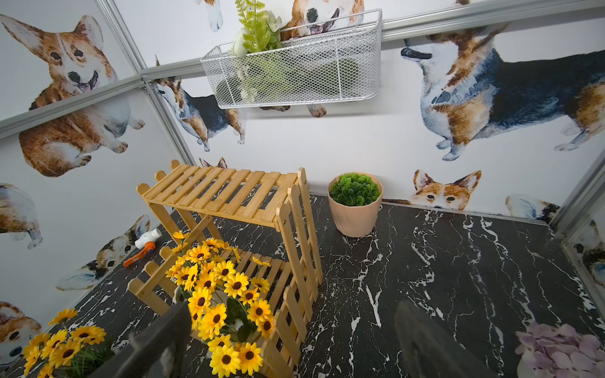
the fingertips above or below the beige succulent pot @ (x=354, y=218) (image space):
Below.
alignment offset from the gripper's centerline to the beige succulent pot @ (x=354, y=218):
Right: 14.4 cm and down: 19.8 cm.
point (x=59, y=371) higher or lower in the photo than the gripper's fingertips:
Lower.
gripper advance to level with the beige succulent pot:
37.3 cm.
